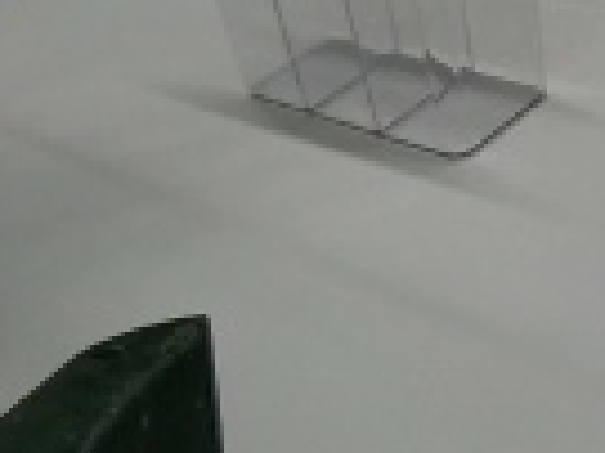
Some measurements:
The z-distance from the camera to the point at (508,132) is 37.6 cm.
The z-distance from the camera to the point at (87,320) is 34.4 cm.
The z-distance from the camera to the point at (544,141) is 36.6 cm.
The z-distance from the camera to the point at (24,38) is 56.6 cm.
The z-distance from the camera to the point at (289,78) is 41.8 cm.
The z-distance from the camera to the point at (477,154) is 36.9 cm.
